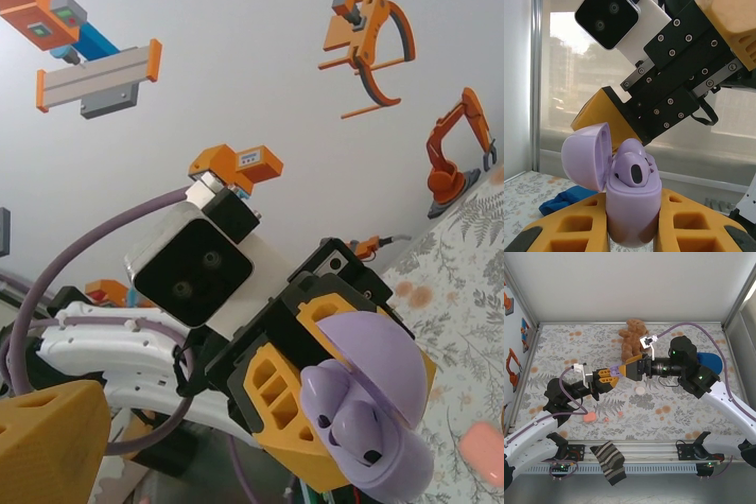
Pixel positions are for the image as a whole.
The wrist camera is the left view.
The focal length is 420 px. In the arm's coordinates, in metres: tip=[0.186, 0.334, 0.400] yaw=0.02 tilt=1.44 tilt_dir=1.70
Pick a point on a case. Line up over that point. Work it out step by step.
Case: at (388, 462)
Going straight down, the gripper lands at: (384, 452)
Gap right in the image ≈ 0.000 m
Gap up in the image ≈ -0.003 m
Image right, in the arm's axes = (cos(yaw), sin(yaw)) = (cos(0.02), sin(0.02)) = (1.000, 0.020)
Image up, in the arm's axes = (-sin(yaw), cos(yaw)) = (-0.020, 1.000)
Move = gap right × image right + gap up × image up = 0.000 × (1.000, 0.020) + (-0.003) × (-0.020, 1.000) = (0.000, -0.003) m
New position = tip + move = (0.186, 0.334) + (0.000, -0.003) = (0.186, 0.331) m
Distance to move = √(0.000² + (-0.003)²) = 0.003 m
Lined up already (within 0.02 m)? 0.003 < 0.02, so yes
